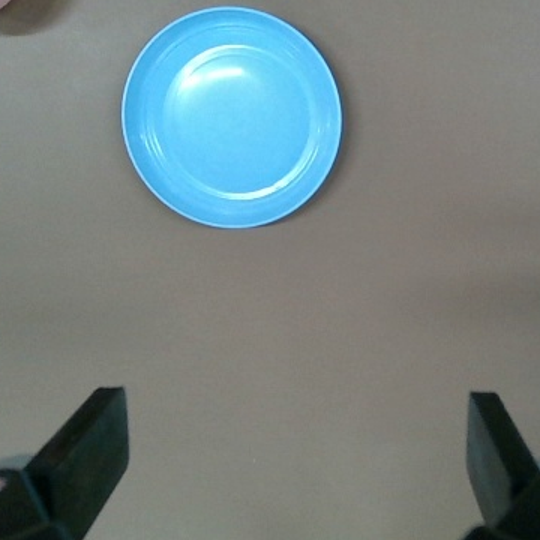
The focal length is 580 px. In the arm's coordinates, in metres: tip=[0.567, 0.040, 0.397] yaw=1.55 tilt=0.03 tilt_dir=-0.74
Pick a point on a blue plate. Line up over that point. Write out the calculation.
Blue plate: at (233, 102)
Going straight down, the gripper lands at: (335, 198)
Error right in the image ≈ -0.093 m
Error up in the image ≈ 0.091 m
Image right, in the arm's axes = (cos(yaw), sin(yaw)) = (cos(1.55), sin(1.55)) = (0.021, 1.000)
Image up, in the arm's axes = (-sin(yaw), cos(yaw)) = (-1.000, 0.021)
Move = error right * image right + error up * image up = -0.093 * (0.021, 1.000) + 0.091 * (-1.000, 0.021) = (-0.093, -0.091) m
New position = tip + move = (0.567, 0.040) + (-0.093, -0.091) = (0.474, -0.051) m
Length of the move = sqrt((-0.093)^2 + (-0.091)^2) = 0.130 m
Lined up before the move (within 0.02 m)? 0.130 >= 0.02, so no
